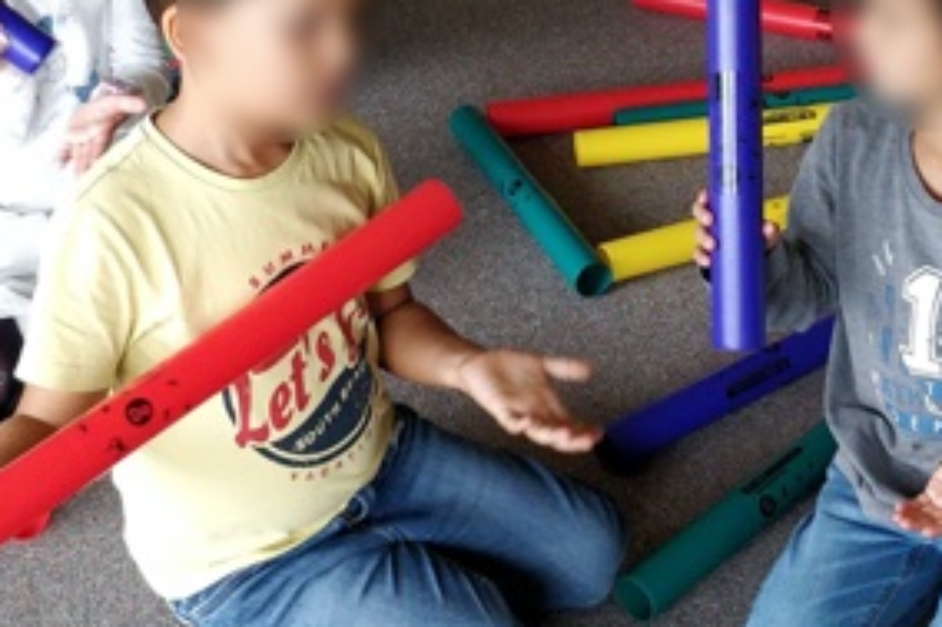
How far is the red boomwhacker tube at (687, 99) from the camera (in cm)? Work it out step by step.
Edge pixels: (488, 122), (847, 82)
Physical size ~ 39.0 cm
Size in pixels = sqrt((847 - 488)**2 + (122 - 82)**2) = 361 px
Focal length ~ 2220 px
Depth = focal length * physical size / size in pixels = 2220 * 39.0 / 361 = 239.8 cm
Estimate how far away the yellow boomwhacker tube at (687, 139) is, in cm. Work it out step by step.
Edge pixels: (571, 150), (820, 124)
Physical size ~ 26.4 cm
Size in pixels = sqrt((820 - 571)**2 + (150 - 124)**2) = 250 px
Depth = focal length * physical size / size in pixels = 2220 * 26.4 / 250 = 234.4 cm
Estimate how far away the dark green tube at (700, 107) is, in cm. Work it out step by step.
Edge pixels: (614, 118), (852, 94)
Physical size ~ 25.6 cm
Size in pixels = sqrt((852 - 614)**2 + (118 - 94)**2) = 239 px
Depth = focal length * physical size / size in pixels = 2220 * 25.6 / 239 = 237.8 cm
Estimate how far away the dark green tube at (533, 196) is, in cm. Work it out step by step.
Edge pixels: (456, 108), (602, 295)
Physical size ~ 23.8 cm
Size in pixels = sqrt((602 - 456)**2 + (295 - 108)**2) = 237 px
Depth = focal length * physical size / size in pixels = 2220 * 23.8 / 237 = 222.9 cm
